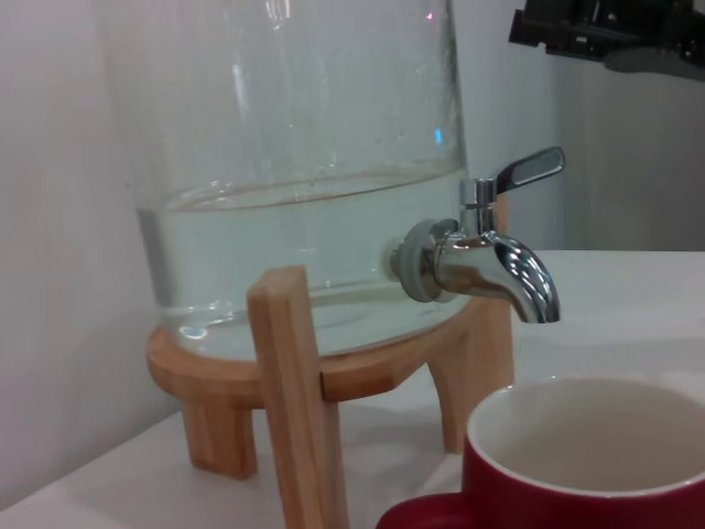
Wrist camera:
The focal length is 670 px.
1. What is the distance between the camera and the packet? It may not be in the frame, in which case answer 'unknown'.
unknown
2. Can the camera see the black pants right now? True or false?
false
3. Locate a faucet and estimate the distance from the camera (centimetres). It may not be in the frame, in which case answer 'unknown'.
[489, 259], 24.1cm
